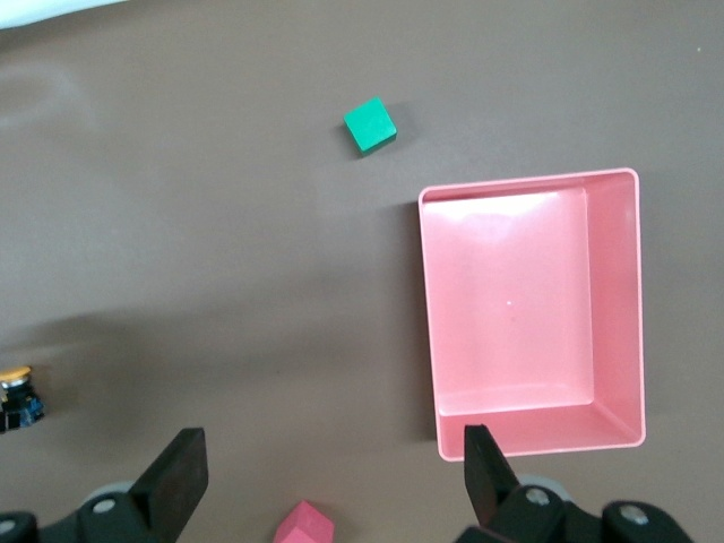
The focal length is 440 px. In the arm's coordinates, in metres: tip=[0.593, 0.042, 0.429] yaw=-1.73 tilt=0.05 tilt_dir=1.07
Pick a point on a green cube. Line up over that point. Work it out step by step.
Green cube: at (370, 125)
Where the gripper would land: (370, 285)
Offset right in the picture ≈ 0.003 m
Offset up in the picture ≈ 0.203 m
Picture right, in the arm's axes = (cos(yaw), sin(yaw)) = (cos(-1.73), sin(-1.73)) = (-0.159, -0.987)
Picture up, in the arm's axes = (-sin(yaw), cos(yaw)) = (0.987, -0.159)
Move = offset right × picture right + offset up × picture up = 0.003 × (-0.159, -0.987) + 0.203 × (0.987, -0.159) = (0.200, -0.035) m
Target = tip + move = (0.593, 0.042) + (0.200, -0.035) = (0.793, 0.007) m
Length of the move = √(0.200² + (-0.035)²) = 0.203 m
Lined up already (within 0.02 m)? 0.203 ≥ 0.02, so no
